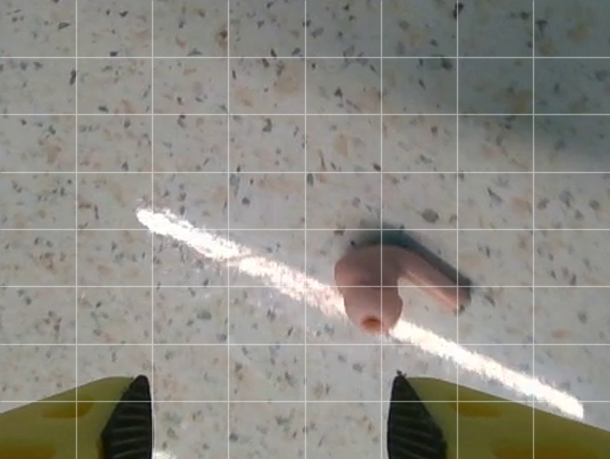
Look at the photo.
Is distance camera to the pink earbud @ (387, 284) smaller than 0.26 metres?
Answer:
yes
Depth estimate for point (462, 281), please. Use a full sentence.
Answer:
From the viewpoint of this photo, point (462, 281) is 0.156 metres away.
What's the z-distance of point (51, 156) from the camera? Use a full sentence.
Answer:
From the lens, point (51, 156) is about 0.178 metres away.
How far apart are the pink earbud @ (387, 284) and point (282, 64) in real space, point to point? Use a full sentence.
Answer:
The straight-line distance between the pink earbud @ (387, 284) and point (282, 64) is 0.059 metres.
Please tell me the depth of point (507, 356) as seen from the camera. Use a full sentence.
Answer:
The estimated depth of point (507, 356) from the camera is 0.159 metres.
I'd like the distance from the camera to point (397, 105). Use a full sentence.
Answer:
The range from the camera to point (397, 105) is 0.147 metres.
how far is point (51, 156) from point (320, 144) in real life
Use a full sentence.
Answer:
Going straight from point (320, 144) to point (51, 156) covers 0.082 metres.
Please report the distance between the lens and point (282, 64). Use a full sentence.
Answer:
Seen from the camera, point (282, 64) lies at a depth of 0.152 metres.
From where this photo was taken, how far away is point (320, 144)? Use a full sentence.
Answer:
Point (320, 144) appears at a camera distance of 0.155 metres.
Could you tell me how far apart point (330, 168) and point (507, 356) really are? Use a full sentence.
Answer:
distance from point (330, 168) to point (507, 356) is roughly 0.063 metres
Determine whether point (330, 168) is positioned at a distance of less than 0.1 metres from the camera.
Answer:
no
